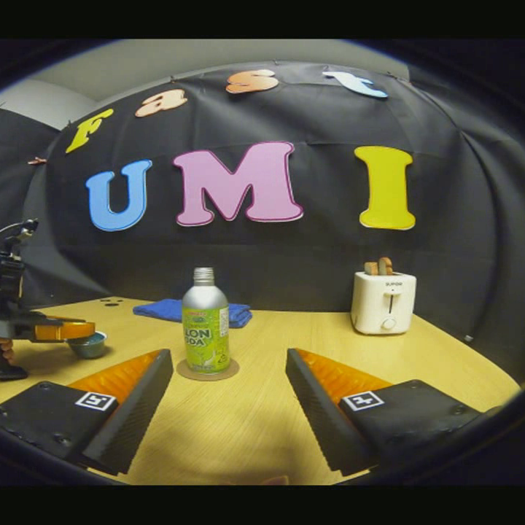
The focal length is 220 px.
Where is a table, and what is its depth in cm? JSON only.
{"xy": [235, 423], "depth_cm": 18.8}
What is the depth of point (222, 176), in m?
0.57
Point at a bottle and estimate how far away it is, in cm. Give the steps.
Position in the image: (206, 328)
Edges: (181, 322), (229, 320)
Apparent span = sqrt((229 - 181)^2 + (322 - 320)^2) = 48 px
Actual span: about 6.4 cm
Depth = focal length * actual span / apparent span = 220 * 6.4 / 48 = 29.3 cm
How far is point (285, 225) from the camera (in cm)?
57.1
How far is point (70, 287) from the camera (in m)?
0.77
